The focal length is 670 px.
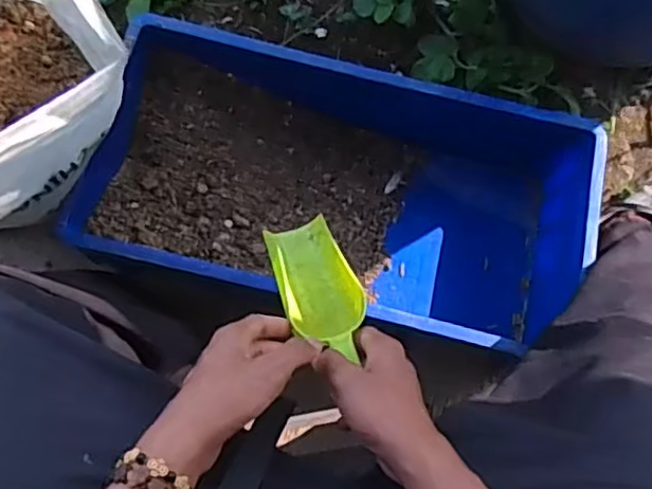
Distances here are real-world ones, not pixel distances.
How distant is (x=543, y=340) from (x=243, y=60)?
1.897 feet

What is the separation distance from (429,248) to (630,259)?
29.9 centimetres

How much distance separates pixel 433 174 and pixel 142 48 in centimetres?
48.0

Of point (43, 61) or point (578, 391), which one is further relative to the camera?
point (43, 61)

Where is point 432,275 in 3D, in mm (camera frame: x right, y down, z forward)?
(163, 45, 1030)

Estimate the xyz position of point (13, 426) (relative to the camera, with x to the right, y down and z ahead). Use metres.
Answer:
(-0.206, 0.118, 0.454)

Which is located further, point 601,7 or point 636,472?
point 601,7

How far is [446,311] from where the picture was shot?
1021 millimetres

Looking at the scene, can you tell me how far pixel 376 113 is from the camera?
1.03 metres

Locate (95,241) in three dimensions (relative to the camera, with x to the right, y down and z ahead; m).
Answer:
(-0.287, -0.005, 0.837)

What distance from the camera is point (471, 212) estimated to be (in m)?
1.06

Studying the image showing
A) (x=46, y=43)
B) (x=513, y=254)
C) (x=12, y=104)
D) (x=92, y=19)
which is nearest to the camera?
(x=92, y=19)

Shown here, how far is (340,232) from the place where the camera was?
3.345ft

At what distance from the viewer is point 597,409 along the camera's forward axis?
0.56 metres

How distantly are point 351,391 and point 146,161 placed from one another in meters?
0.59

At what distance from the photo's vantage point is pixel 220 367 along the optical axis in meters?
0.47

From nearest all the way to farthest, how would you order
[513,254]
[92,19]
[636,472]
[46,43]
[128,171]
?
[636,472]
[92,19]
[46,43]
[128,171]
[513,254]

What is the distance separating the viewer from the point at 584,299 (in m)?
0.77

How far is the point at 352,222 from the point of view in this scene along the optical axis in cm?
102.4

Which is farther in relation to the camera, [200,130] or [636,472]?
[200,130]

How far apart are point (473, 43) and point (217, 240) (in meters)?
0.52

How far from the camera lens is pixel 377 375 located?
0.51m

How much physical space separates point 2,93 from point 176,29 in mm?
299
